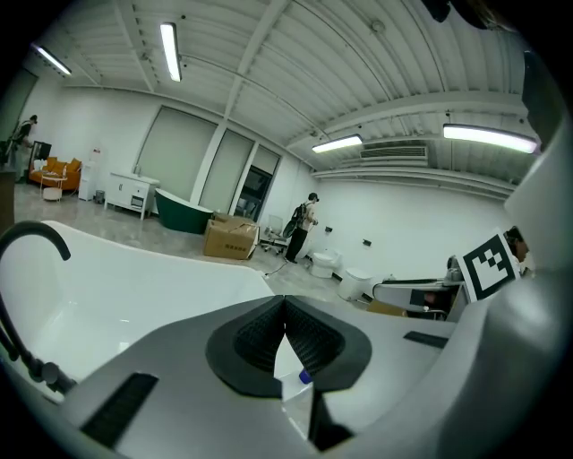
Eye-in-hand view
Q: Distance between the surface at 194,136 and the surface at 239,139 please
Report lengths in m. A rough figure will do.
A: 1.1m
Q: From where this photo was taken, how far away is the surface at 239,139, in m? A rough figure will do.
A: 3.0m
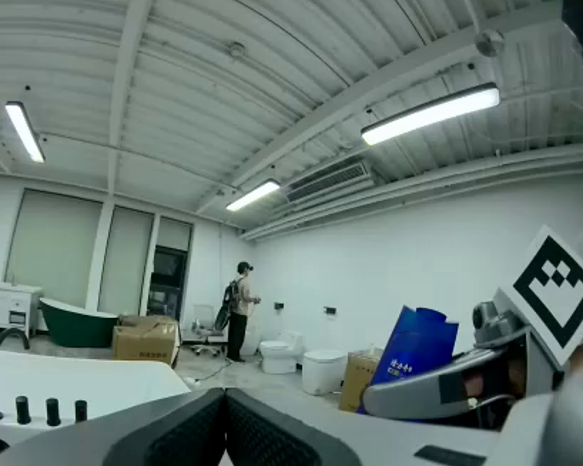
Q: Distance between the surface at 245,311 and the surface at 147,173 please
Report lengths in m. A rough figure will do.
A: 2.8m
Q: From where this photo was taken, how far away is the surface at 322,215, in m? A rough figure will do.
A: 3.5m
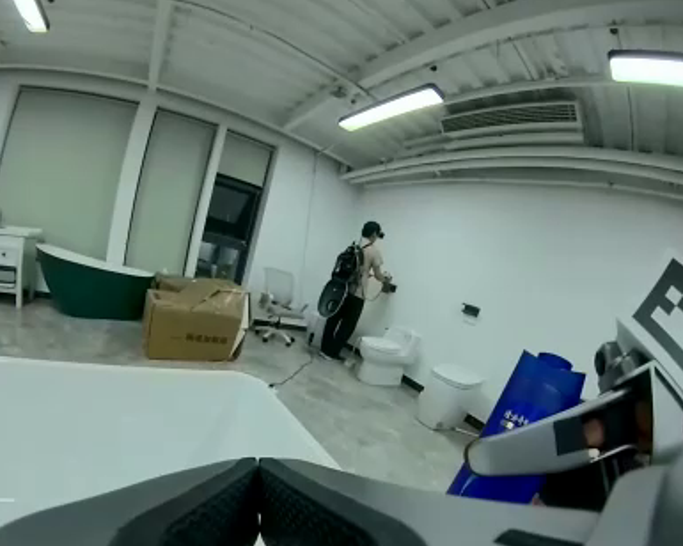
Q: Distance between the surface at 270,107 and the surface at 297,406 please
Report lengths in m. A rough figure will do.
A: 3.4m
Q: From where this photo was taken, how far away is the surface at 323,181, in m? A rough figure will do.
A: 4.1m
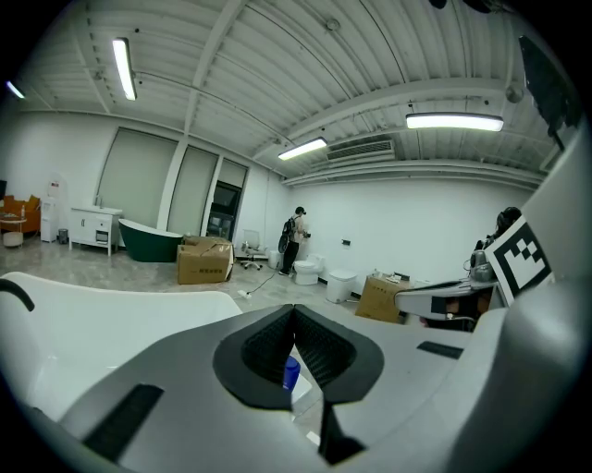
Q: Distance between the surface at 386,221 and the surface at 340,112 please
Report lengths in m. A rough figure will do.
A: 2.0m
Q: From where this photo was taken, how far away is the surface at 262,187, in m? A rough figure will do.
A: 3.7m
